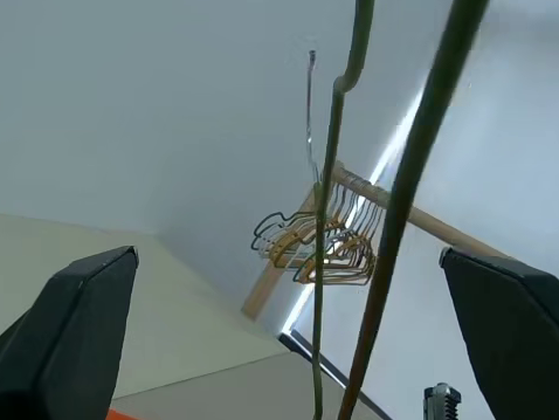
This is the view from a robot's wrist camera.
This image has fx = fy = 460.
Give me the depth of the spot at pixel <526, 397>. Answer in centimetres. 7.6
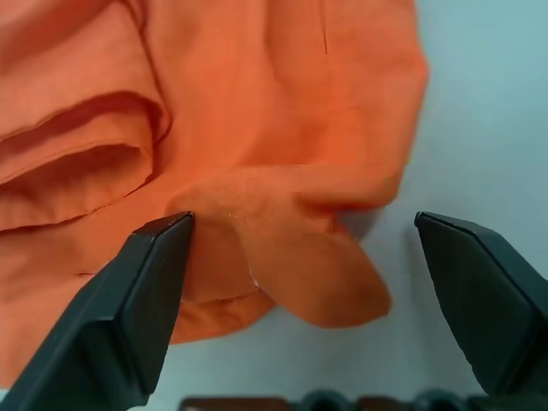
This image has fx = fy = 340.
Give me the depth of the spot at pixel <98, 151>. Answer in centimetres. 13.1
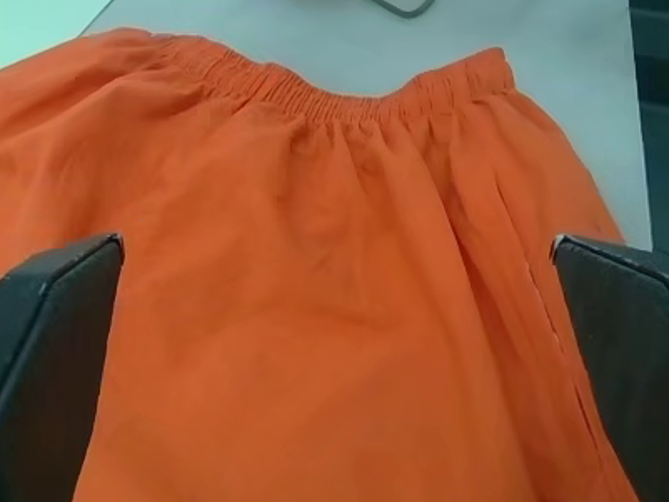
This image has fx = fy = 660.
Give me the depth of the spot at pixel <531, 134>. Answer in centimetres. 29.9
